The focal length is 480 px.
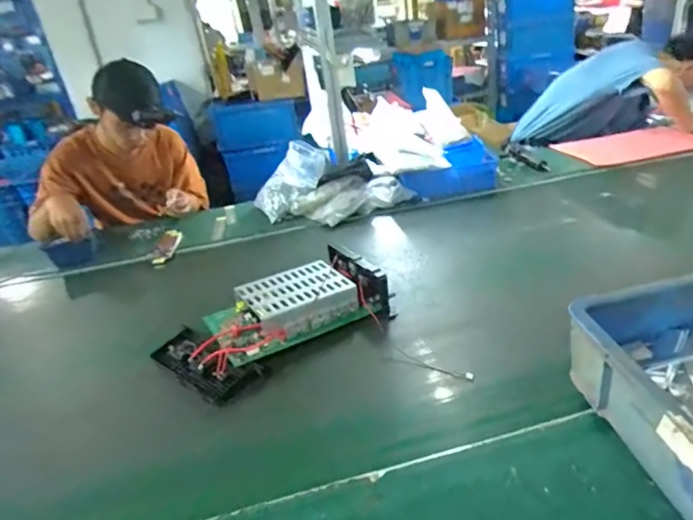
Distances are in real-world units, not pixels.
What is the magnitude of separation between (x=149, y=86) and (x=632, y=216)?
4.375 ft

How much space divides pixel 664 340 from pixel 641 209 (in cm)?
64.1

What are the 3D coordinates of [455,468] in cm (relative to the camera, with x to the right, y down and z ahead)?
(13.1, 25.0, 56.7)

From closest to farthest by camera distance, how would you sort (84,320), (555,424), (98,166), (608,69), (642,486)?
1. (642,486)
2. (555,424)
3. (84,320)
4. (98,166)
5. (608,69)

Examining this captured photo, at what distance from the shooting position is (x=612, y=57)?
5.630 feet

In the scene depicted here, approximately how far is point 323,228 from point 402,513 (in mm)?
899

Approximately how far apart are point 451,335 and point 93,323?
0.96m

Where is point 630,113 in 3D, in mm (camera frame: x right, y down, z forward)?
(1137, -587, 1838)

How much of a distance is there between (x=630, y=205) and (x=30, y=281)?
5.299 feet

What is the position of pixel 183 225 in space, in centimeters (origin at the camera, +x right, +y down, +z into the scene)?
(-52.2, -11.2, 160.6)

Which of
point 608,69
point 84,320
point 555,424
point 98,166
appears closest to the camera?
point 555,424

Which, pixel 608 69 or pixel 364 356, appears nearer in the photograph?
pixel 364 356

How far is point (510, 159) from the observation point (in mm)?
1595

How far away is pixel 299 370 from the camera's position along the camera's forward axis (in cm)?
82.2

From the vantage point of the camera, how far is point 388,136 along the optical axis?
172.3 centimetres

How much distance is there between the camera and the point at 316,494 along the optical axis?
580mm

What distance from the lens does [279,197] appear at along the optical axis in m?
1.42

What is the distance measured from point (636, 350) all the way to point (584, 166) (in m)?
1.05

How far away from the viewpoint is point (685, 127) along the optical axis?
1610 mm

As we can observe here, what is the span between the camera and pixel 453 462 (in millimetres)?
575

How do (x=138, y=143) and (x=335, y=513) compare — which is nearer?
(x=335, y=513)

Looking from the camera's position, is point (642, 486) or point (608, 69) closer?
point (642, 486)

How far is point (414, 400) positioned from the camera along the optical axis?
0.71 meters
